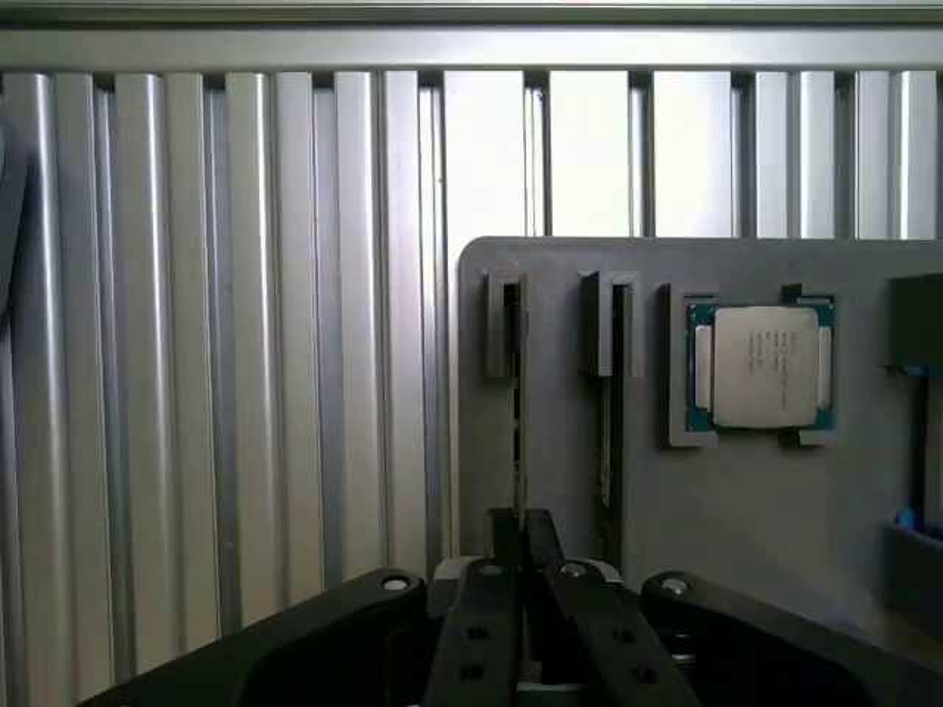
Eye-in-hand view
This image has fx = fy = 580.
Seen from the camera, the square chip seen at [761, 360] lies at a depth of 8 inches.
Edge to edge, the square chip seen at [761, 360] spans 2 inches.
